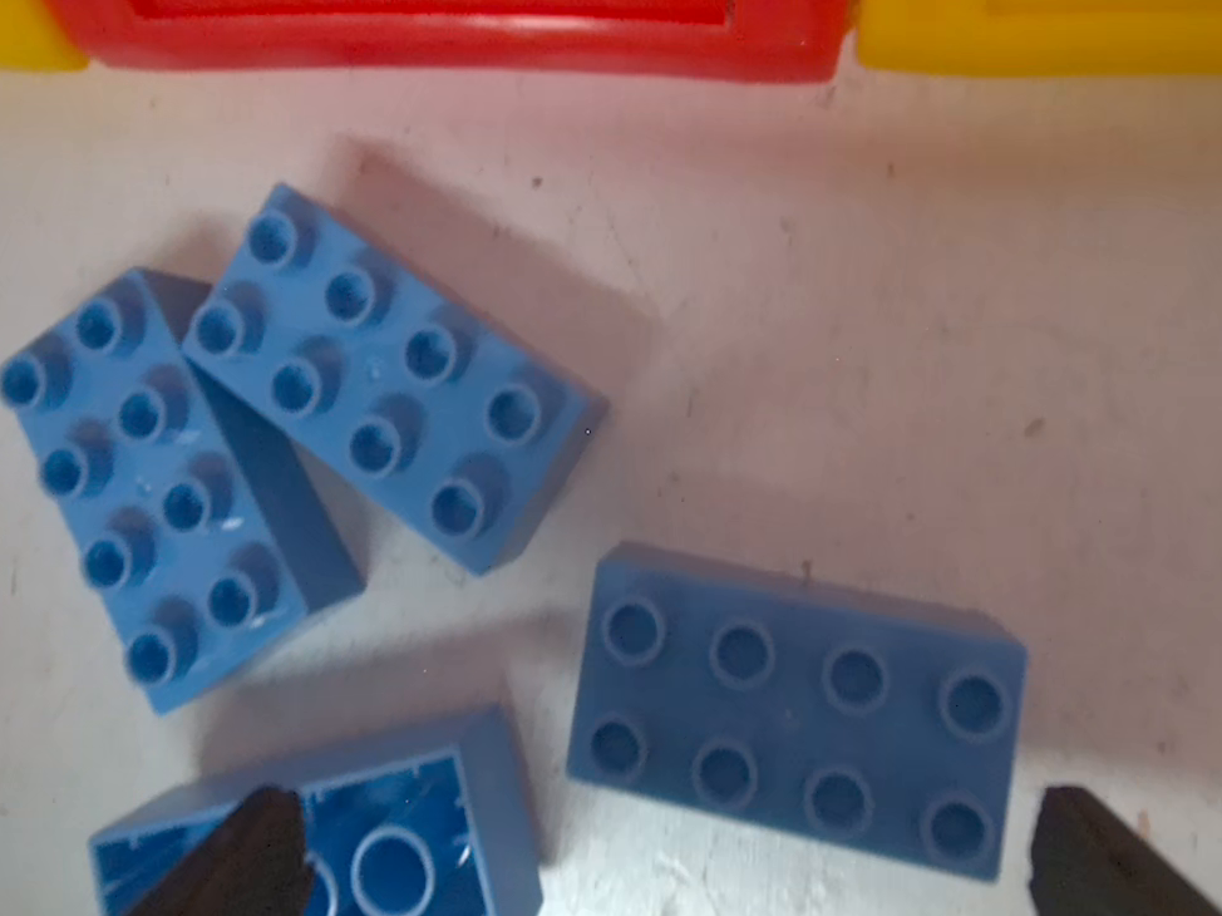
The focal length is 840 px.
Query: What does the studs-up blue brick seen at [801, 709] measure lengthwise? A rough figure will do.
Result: 6 cm
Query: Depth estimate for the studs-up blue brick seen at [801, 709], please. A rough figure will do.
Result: 13 cm
